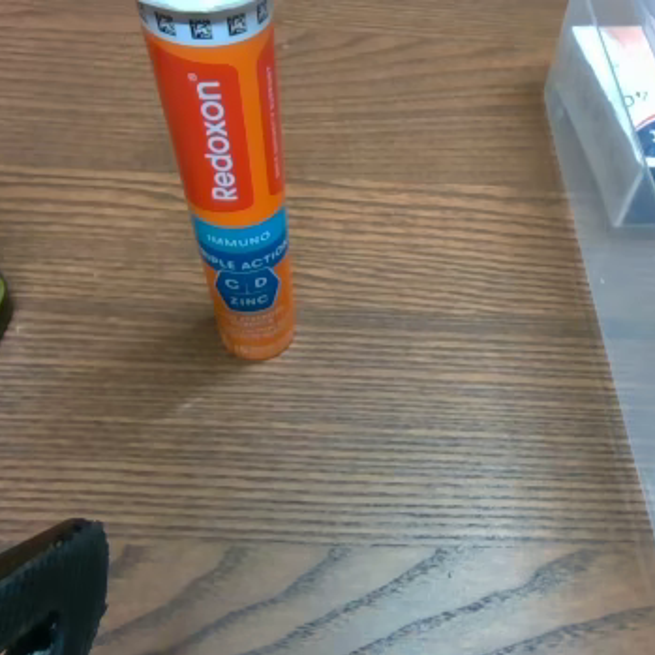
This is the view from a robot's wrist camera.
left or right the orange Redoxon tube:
left
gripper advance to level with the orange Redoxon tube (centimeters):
6.3
